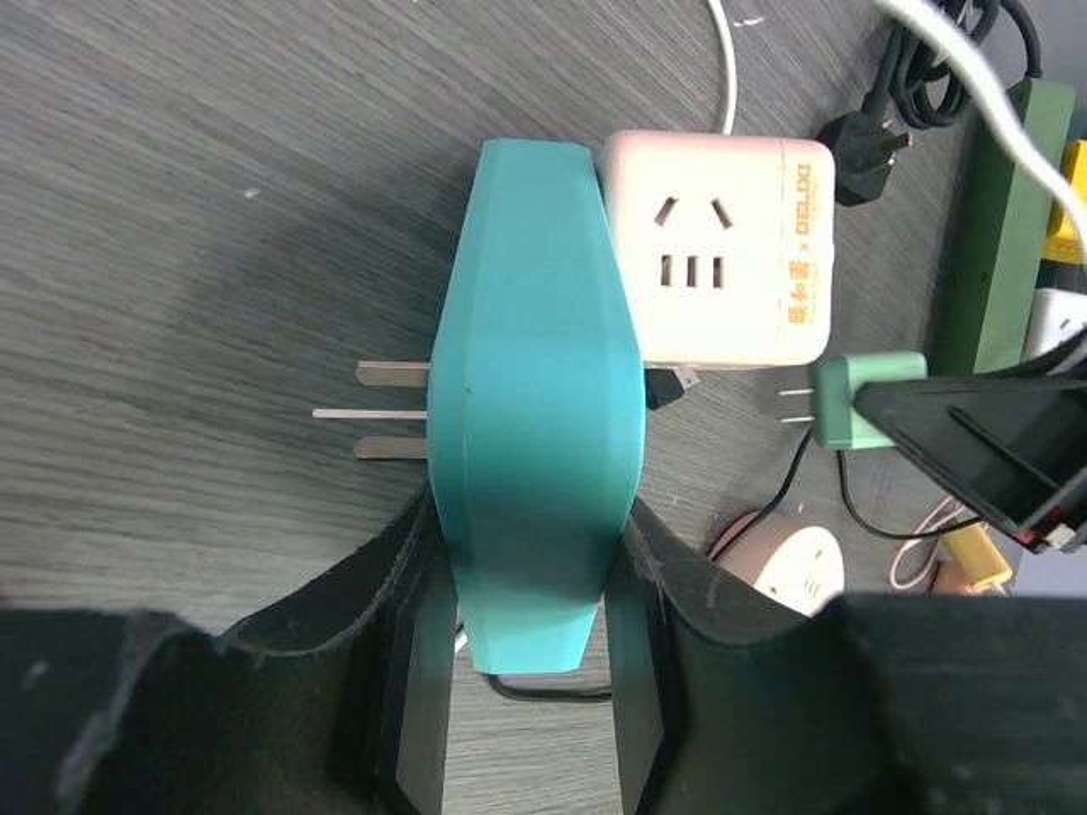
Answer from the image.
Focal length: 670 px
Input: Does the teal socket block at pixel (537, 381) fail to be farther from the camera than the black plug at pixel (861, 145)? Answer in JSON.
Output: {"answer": "yes"}
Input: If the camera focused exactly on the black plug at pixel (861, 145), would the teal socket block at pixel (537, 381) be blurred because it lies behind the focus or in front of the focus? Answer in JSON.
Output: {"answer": "in front of the focus"}
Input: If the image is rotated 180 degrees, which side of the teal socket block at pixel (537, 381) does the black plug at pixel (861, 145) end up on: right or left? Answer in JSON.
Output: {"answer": "left"}
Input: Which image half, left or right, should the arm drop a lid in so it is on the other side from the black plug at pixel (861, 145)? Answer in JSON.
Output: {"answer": "left"}
